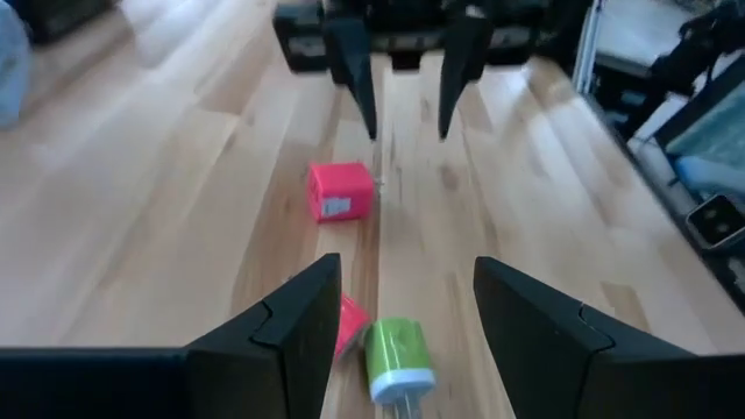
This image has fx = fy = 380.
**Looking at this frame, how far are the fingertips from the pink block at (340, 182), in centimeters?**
About 17.3cm.

